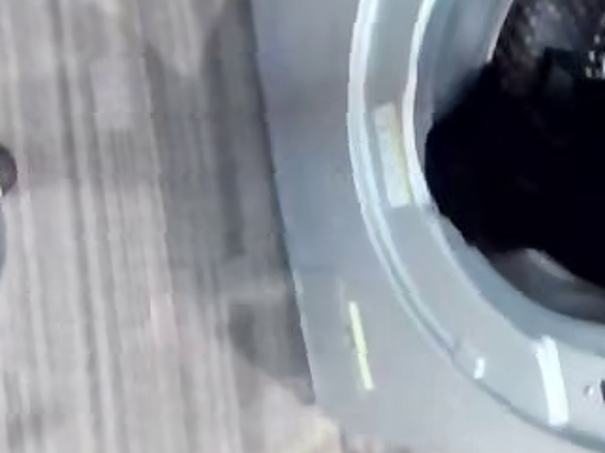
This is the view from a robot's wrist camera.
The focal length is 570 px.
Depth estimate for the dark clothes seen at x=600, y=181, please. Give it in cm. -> 37.9 cm or so.
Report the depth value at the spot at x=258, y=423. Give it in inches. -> Roughly 28.5 in from the viewpoint.
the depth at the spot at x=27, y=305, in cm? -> Roughly 61.9 cm.
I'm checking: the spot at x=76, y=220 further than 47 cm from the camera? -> yes
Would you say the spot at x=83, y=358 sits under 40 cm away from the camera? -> no
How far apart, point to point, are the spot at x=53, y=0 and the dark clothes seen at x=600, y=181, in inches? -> Straight line: 22.8 in.
